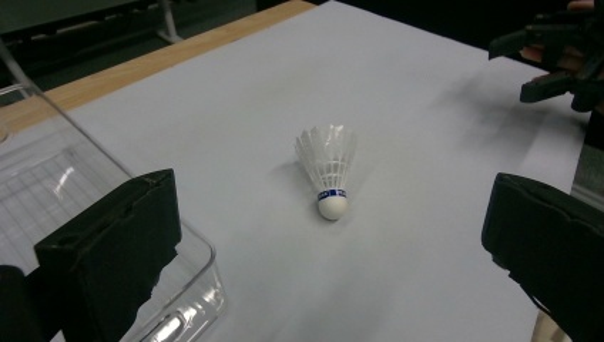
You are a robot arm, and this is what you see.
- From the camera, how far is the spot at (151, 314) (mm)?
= 220
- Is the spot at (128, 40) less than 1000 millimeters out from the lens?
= Nope.
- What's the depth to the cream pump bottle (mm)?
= Not found.
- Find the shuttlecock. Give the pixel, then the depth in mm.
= (328, 171), 279 millimeters
